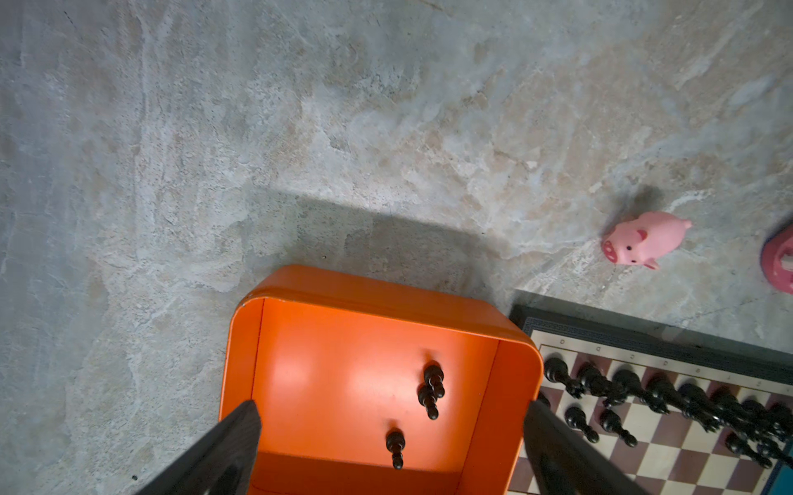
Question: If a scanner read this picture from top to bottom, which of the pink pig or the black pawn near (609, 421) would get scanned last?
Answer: the black pawn

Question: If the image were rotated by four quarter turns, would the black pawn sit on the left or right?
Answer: right

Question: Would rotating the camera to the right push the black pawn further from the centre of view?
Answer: no

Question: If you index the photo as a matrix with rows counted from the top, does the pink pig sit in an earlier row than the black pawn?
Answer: yes

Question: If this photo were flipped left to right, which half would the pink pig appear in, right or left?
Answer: left

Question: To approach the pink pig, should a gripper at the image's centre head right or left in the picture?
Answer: right

